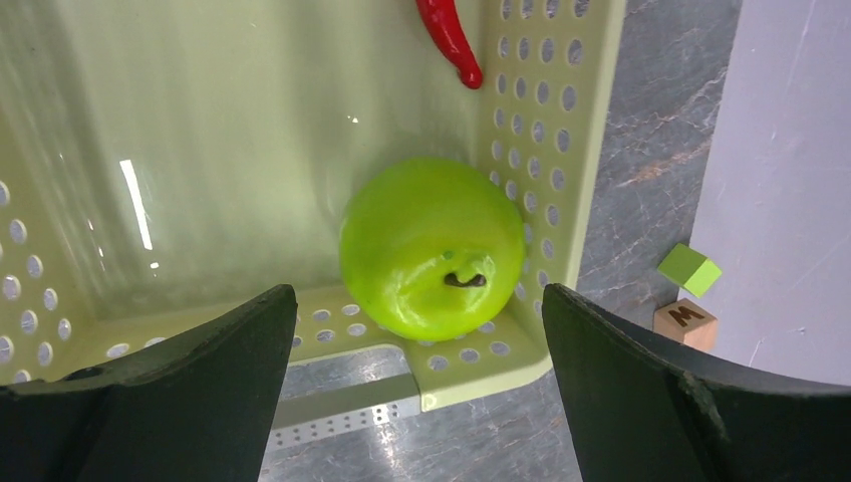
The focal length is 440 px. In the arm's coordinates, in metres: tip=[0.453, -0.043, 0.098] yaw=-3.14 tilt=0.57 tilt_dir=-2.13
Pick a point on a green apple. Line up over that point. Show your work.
Green apple: pixel (433, 250)
Where the gripper would land: (406, 272)
Gap right in the image ≈ 0.010 m
Gap up in the image ≈ 0.008 m
Image right, in the arm's axes = (cos(yaw), sin(yaw)) = (cos(-3.14), sin(-3.14)) = (-1.000, -0.002)
Image up, in the arm's axes = (-sin(yaw), cos(yaw)) = (0.002, -1.000)
Move = gap right × image right + gap up × image up = 0.010 × (-1.000, -0.002) + 0.008 × (0.002, -1.000) = (-0.010, -0.008) m
Goal = tip + move = (0.453, -0.043) + (-0.010, -0.008) = (0.443, -0.051) m
Distance to move = √((-0.010)² + (-0.008)²) = 0.013 m
Lined up to begin with (within 0.02 m)? 0.013 < 0.02, so yes
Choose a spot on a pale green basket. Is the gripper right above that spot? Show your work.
Pale green basket: pixel (205, 117)
Where the gripper would land: (406, 272)
Gap right in the image ≈ -0.067 m
Gap up in the image ≈ 0.050 m
Image right, in the arm's axes = (cos(yaw), sin(yaw)) = (cos(-3.14), sin(-3.14)) = (-1.000, -0.002)
Image up, in the arm's axes = (-sin(yaw), cos(yaw)) = (0.002, -1.000)
Move = gap right × image right + gap up × image up = -0.067 × (-1.000, -0.002) + 0.050 × (0.002, -1.000) = (0.067, -0.050) m
Goal = tip + move = (0.453, -0.043) + (0.067, -0.050) = (0.520, -0.093) m
Distance to move = √(0.067² + (-0.050)²) = 0.084 m
Lined up (within 0.02 m)? 0.084 ≥ 0.02, so no
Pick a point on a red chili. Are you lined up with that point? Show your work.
Red chili: pixel (451, 40)
Where the gripper would land: (406, 272)
Gap right in the image ≈ 0.036 m
Gap up in the image ≈ 0.080 m
Image right, in the arm's axes = (cos(yaw), sin(yaw)) = (cos(-3.14), sin(-3.14)) = (-1.000, -0.002)
Image up, in the arm's axes = (-sin(yaw), cos(yaw)) = (0.002, -1.000)
Move = gap right × image right + gap up × image up = 0.036 × (-1.000, -0.002) + 0.080 × (0.002, -1.000) = (-0.036, -0.080) m
Goal = tip + move = (0.453, -0.043) + (-0.036, -0.080) = (0.417, -0.123) m
Distance to move = √((-0.036)² + (-0.080)²) = 0.088 m
Lined up (within 0.02 m)? 0.088 ≥ 0.02, so no
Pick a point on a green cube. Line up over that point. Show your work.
Green cube: pixel (686, 266)
Where the gripper would land: (406, 272)
Gap right in the image ≈ 0.216 m
Gap up in the image ≈ -0.058 m
Image right, in the arm's axes = (cos(yaw), sin(yaw)) = (cos(-3.14), sin(-3.14)) = (-1.000, -0.002)
Image up, in the arm's axes = (-sin(yaw), cos(yaw)) = (0.002, -1.000)
Move = gap right × image right + gap up × image up = 0.216 × (-1.000, -0.002) + (-0.058) × (0.002, -1.000) = (-0.216, 0.058) m
Goal = tip + move = (0.453, -0.043) + (-0.216, 0.058) = (0.237, 0.015) m
Distance to move = √((-0.216)² + 0.058²) = 0.224 m
Lined up to begin with (within 0.02 m)? 0.224 ≥ 0.02, so no
